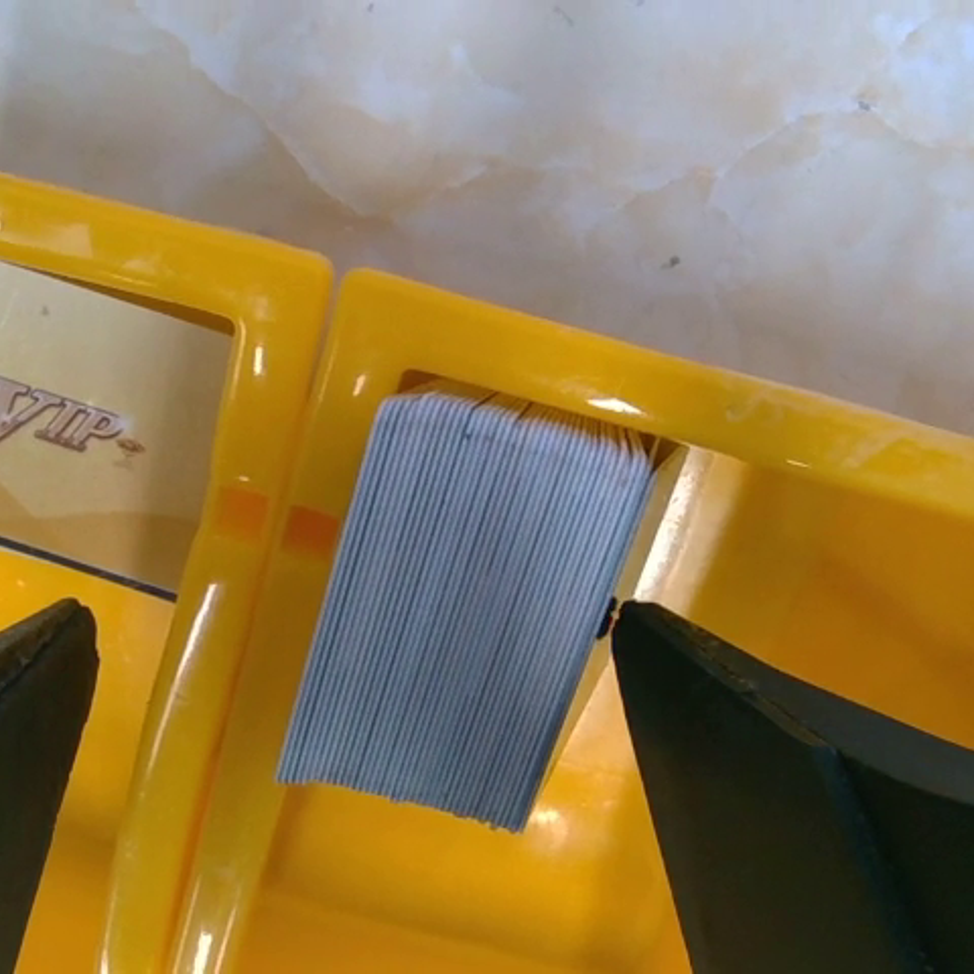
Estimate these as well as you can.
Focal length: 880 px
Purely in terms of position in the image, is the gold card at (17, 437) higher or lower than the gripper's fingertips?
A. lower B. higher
B. higher
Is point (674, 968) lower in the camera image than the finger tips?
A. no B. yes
B. yes
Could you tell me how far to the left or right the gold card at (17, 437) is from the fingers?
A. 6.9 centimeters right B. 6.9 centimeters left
B. 6.9 centimeters left
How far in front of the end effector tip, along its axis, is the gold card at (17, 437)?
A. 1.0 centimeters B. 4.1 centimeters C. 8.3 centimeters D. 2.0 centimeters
B. 4.1 centimeters
